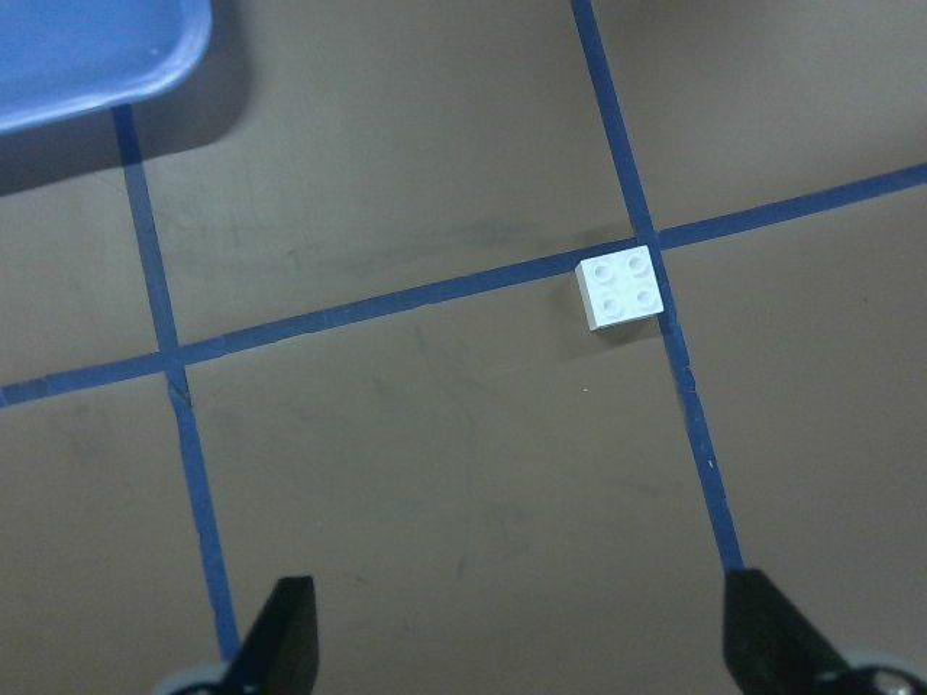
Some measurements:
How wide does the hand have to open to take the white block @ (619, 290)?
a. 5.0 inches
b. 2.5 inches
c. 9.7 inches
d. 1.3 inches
d. 1.3 inches
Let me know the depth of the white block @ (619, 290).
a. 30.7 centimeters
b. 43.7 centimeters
a. 30.7 centimeters
